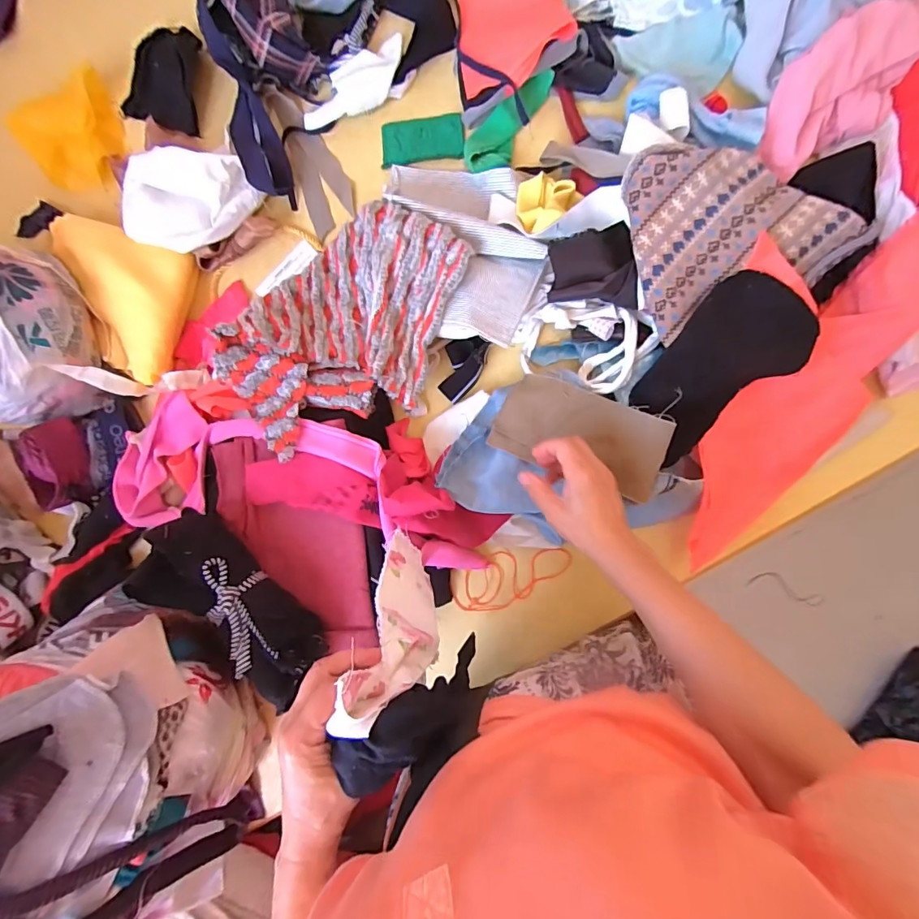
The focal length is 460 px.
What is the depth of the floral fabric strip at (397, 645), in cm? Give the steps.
Opposite edges: (408, 536), (335, 739)
True size: about 18.5 cm
Size in pixels = sqrt((408 - 335)^2 + (739 - 536)^2) = 216 px
Depth = focal length * true size / size in pixels = 460 * 18.5 / 216 = 39.4 cm
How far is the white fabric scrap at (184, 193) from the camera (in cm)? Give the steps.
Opposite edges: (121, 197), (265, 197)
True size: about 17.8 cm
Size in pixels = 265 - 121 = 144 px
Depth = focal length * true size / size in pixels = 460 * 17.8 / 144 = 56.9 cm
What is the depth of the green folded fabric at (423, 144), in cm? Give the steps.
Opposite edges: (382, 145), (464, 135)
True size: about 10.3 cm
Size in pixels = sqrt((464 - 382)^2 + (145 - 135)^2) = 83 px
Depth = focal length * true size / size in pixels = 460 * 10.3 / 83 = 57.1 cm
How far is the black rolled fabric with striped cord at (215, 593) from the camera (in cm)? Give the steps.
Opposite edges: (145, 532), (315, 661)
True size: about 21.9 cm
Size in pixels = sqrt((315 - 145)^2 + (661 - 532)^2) = 213 px
Depth = focal length * true size / size in pixels = 460 * 21.9 / 213 = 47.3 cm
